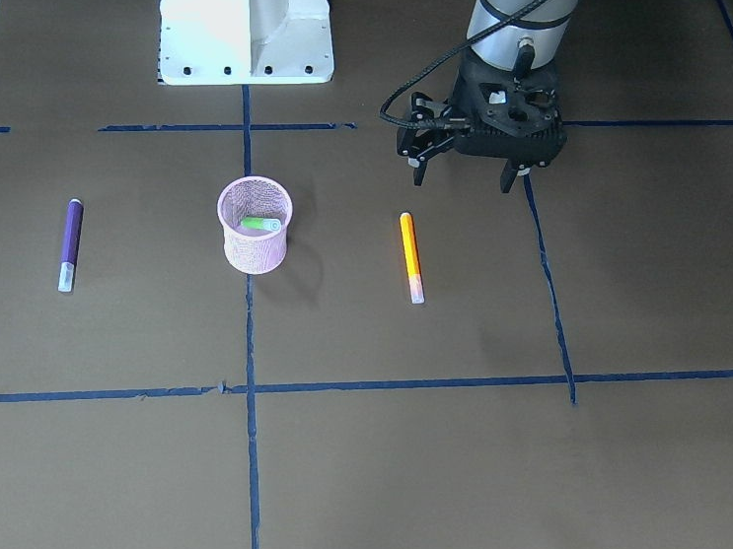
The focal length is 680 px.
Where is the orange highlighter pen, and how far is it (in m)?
(411, 251), 0.914 m
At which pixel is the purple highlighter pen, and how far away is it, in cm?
(74, 213), 91.7 cm
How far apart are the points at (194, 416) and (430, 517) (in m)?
0.30
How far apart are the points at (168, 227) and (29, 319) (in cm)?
21.4
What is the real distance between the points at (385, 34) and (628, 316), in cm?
56.8
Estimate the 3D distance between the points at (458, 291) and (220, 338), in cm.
32.1
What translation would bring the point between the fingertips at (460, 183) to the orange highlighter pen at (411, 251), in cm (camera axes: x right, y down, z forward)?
-1.9, 5.6, 19.2
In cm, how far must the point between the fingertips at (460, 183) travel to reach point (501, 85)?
17.3
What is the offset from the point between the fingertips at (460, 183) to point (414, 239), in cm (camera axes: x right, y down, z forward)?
-1.4, 3.8, 20.0
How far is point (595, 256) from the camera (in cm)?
93.2
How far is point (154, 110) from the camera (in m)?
1.01
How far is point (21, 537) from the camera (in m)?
0.75
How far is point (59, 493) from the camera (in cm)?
77.9
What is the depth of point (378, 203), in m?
0.96
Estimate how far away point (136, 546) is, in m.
0.76
